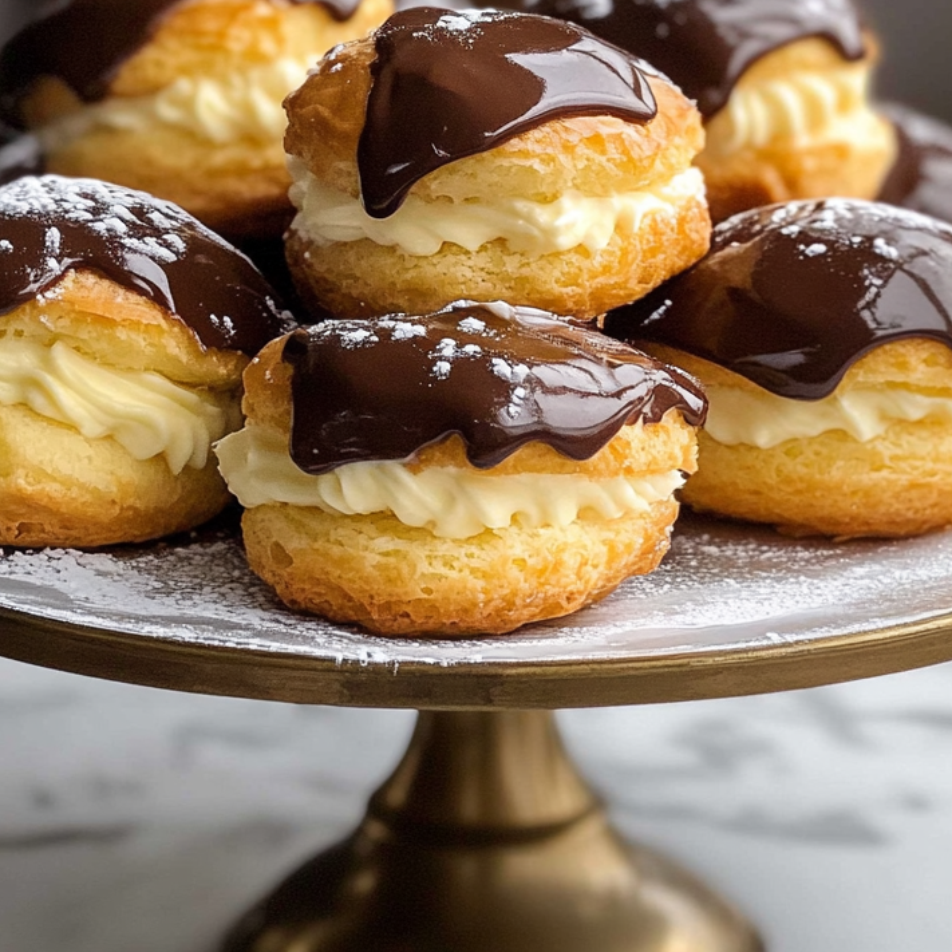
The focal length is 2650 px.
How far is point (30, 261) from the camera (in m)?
0.43
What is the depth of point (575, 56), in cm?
43.3
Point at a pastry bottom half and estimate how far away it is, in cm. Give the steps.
Location: (445, 567)
Endpoints: (255, 567), (659, 563)
Apparent size = sqrt((659 - 255)^2 + (567 - 563)^2) = 404 px
True size ≈ 6.2 cm
Depth = focal length * true size / apparent size = 2650 * 6.2 / 404 = 40.7 cm
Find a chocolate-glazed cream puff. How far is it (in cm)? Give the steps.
Location: (459, 467)
Endpoints: (229, 480), (694, 454)
Apparent size = sqrt((694 - 229)^2 + (480 - 454)^2) = 466 px
True size ≈ 7.2 cm
Depth = focal length * true size / apparent size = 2650 * 7.2 / 466 = 40.9 cm
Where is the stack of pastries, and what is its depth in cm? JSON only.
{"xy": [450, 280], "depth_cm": 43.3}
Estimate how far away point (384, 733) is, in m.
0.64
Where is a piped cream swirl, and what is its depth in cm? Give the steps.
Location: (433, 490)
Endpoints: (222, 470), (671, 494)
Apparent size = sqrt((671 - 222)^2 + (494 - 470)^2) = 450 px
True size ≈ 6.9 cm
Depth = focal length * true size / apparent size = 2650 * 6.9 / 450 = 40.6 cm
